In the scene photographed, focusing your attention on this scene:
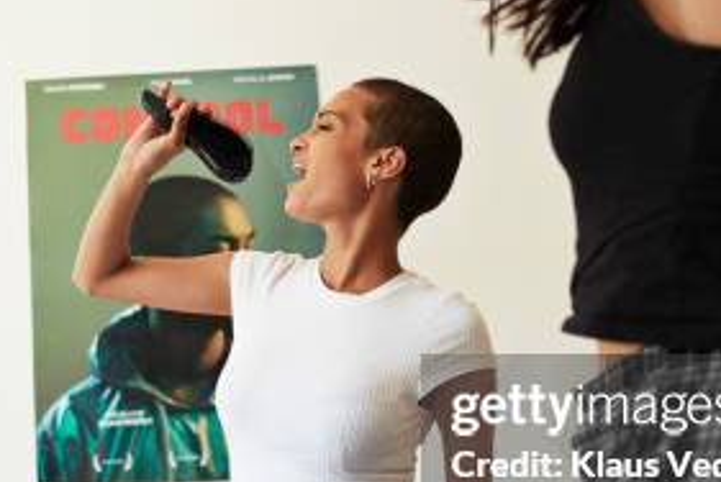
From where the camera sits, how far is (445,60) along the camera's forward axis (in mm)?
2894

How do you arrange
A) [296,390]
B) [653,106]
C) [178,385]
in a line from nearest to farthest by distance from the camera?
[653,106]
[296,390]
[178,385]

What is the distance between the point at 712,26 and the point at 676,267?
137 mm

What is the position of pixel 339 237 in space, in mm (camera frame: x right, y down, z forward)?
(-30, -5, 1862)

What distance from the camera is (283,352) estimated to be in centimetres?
173

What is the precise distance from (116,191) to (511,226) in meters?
1.20

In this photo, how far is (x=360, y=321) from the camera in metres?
1.72

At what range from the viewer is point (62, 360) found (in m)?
2.75

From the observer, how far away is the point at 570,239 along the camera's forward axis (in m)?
2.88

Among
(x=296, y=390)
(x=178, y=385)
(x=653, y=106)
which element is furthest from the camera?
(x=178, y=385)

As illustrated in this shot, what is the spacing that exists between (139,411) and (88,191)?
50cm

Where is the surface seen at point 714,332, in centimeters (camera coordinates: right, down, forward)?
(19, 5, 72)

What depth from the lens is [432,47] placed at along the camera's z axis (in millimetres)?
2892

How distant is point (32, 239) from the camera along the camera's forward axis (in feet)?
9.16

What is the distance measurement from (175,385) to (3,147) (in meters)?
0.66

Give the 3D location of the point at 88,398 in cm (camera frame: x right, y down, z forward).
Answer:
(-58, 34, 273)

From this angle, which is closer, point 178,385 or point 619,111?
point 619,111

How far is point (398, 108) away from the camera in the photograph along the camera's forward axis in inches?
76.6

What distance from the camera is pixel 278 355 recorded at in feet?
5.68

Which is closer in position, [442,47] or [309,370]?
[309,370]

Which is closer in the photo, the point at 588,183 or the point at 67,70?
the point at 588,183

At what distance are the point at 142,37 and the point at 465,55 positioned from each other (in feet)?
2.38

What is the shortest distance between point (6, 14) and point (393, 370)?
1620 mm
